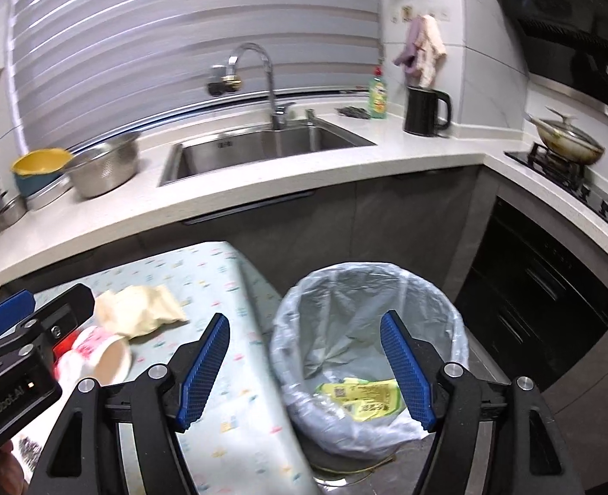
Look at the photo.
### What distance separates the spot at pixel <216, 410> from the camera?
Maybe 0.236 metres.

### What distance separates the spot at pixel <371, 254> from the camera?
Maybe 0.779 metres.

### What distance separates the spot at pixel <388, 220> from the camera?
Maybe 0.724 metres.

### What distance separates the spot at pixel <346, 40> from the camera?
Maybe 0.907 metres.

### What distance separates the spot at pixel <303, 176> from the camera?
Maybe 0.540 metres.

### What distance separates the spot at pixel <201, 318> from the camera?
Maybe 0.335 metres.

